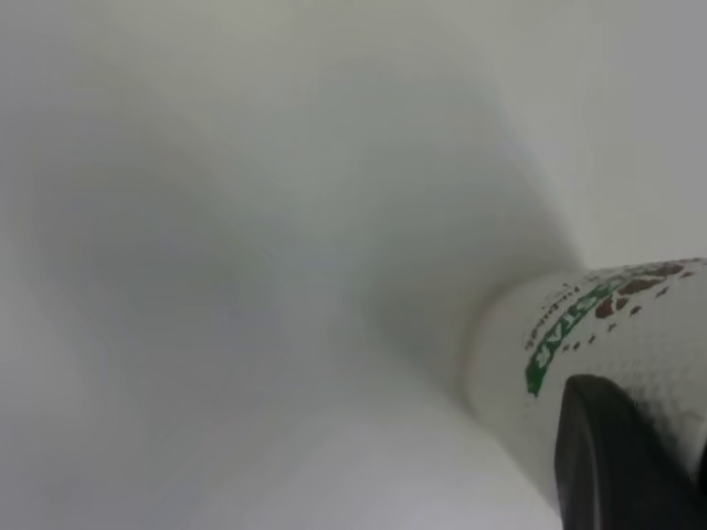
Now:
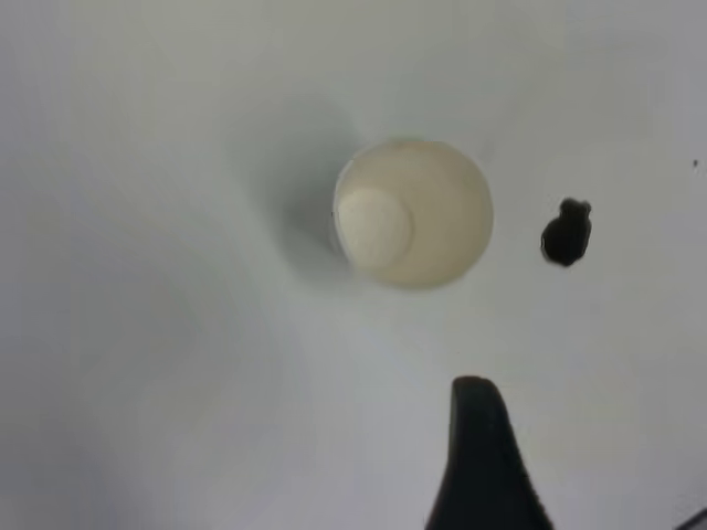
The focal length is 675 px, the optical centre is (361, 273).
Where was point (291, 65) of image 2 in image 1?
[369, 25]
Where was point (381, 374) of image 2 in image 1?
out of view
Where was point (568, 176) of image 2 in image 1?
out of view
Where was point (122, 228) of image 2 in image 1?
out of view
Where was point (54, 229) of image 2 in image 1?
out of view
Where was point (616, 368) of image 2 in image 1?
out of view
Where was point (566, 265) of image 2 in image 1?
out of view
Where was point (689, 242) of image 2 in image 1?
out of view
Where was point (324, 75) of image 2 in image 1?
[435, 49]
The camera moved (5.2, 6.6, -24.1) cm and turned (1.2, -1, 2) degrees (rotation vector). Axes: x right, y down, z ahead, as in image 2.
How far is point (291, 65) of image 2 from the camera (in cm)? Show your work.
In image 1: (369, 25)
Lens distortion: small
Without the rotation = (369, 25) rotated by (-1.2, 1, -2) degrees = (372, 41)
Shift in x = 372 − 291 = 81 px
Pixels from centre = 372 − 361 = 11 px
Depth = (focal length × move right − pixels from centre × move ahead) ÷ shift = (675 × 5.2 − 11 × (-24.1)) ÷ 81 = (3510 − (-265.1)) ÷ 81 = 3775.1 ÷ 81 = 46.6 cm
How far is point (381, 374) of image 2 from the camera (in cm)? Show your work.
In image 1: out of view, so can't triangulate
Estimated depth ≈ 47.7 cm
